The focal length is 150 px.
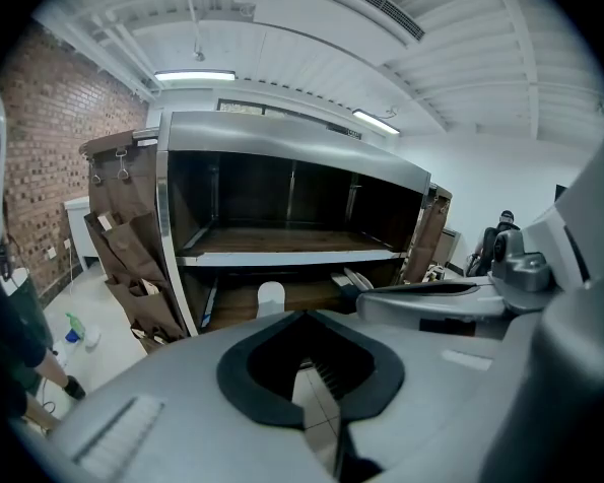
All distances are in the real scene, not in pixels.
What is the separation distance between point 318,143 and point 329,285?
68.4 cm

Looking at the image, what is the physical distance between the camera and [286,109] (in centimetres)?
262.0

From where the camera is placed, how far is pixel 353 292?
0.697 m

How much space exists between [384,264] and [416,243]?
186 millimetres

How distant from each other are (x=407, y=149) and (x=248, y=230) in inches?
169.04

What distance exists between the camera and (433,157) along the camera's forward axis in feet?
8.004

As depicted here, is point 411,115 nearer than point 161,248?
No

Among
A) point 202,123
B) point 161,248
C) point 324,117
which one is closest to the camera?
point 202,123

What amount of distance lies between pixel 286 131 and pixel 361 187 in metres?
0.637

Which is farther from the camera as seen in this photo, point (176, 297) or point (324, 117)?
point (324, 117)

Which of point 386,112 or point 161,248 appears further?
point 386,112

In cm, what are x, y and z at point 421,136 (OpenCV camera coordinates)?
(279.5, -244.0, 259.0)

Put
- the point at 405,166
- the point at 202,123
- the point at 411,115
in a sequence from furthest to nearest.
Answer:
1. the point at 411,115
2. the point at 405,166
3. the point at 202,123

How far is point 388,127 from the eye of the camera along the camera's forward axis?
7.870ft

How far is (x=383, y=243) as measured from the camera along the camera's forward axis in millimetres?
617

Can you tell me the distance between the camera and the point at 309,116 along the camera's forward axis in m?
2.851

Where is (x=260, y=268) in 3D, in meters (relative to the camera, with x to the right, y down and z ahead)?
(-0.229, 0.149, 0.821)

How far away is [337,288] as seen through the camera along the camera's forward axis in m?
0.770

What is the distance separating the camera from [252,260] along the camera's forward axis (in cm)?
36.8

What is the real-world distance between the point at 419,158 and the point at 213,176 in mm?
4082

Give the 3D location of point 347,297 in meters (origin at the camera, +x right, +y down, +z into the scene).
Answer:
(0.214, 0.265, 0.681)

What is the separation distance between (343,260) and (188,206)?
1.561 feet

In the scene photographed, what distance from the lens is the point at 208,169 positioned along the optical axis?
539 millimetres
